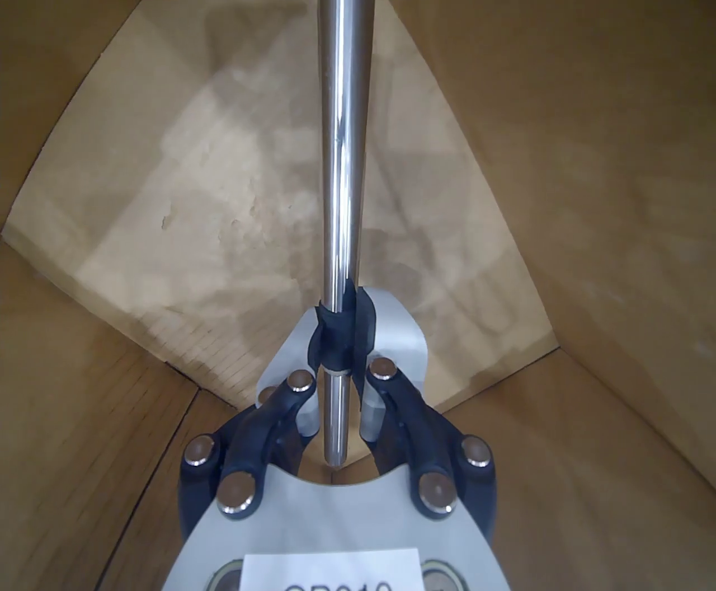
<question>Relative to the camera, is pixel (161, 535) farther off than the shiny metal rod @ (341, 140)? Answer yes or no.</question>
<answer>Yes.</answer>
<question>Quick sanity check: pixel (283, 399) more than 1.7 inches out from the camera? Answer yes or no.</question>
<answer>Yes.</answer>
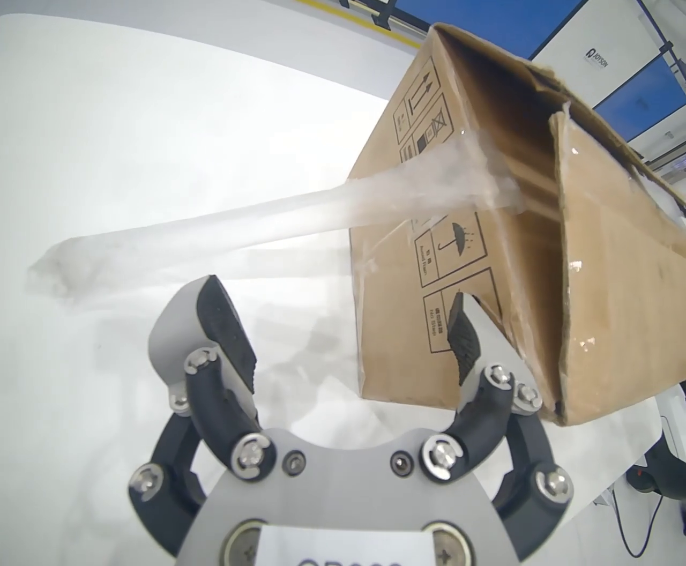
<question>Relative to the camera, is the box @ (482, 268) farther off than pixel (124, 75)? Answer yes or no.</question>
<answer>No.</answer>
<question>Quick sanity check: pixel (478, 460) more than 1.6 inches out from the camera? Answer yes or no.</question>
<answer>Yes.</answer>
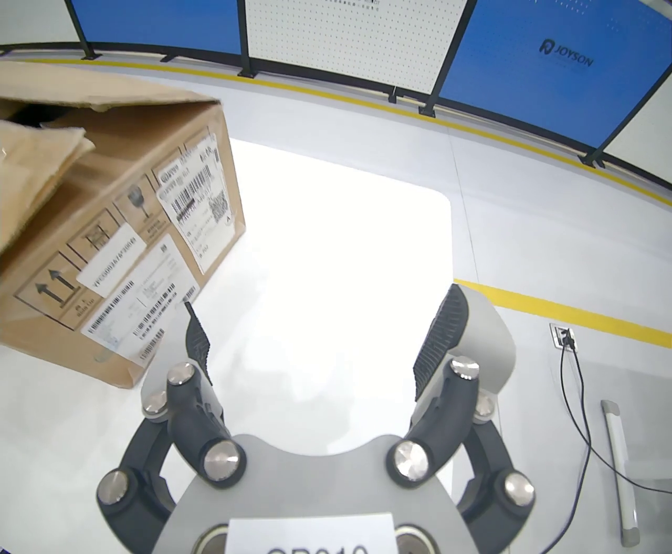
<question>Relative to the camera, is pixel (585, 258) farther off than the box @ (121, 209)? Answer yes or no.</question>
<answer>Yes.</answer>
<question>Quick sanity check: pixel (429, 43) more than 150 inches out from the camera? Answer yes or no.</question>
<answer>No.</answer>
